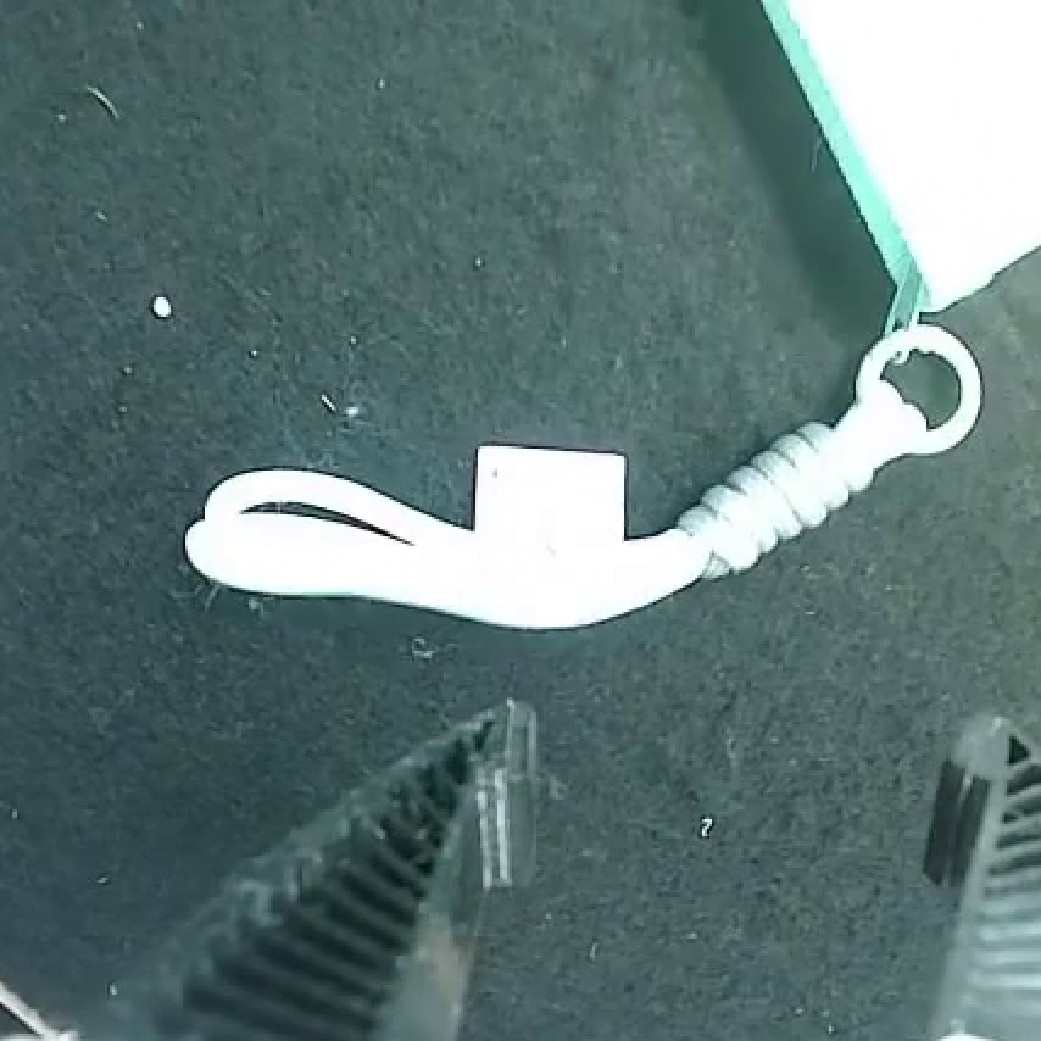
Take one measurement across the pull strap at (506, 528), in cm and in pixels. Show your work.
Physical span ≈ 15.2 cm
Opposite edges: (235, 588), (974, 426)
Span in pixels = √((974 − 235)² + (588 − 426)²) = 757 px
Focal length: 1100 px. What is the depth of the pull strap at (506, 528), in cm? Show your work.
Depth = focal length × physical span ÷ span in pixels = 1100 × 15.2 ÷ 757 = 22.1 cm
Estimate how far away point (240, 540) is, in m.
0.218
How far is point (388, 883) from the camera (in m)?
0.105
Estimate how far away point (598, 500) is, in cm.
22.1
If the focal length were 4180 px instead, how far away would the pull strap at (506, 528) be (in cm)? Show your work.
Depth = focal length × physical span ÷ span in pixels = 4180 × 15.2 ÷ 757 = 83.9 cm
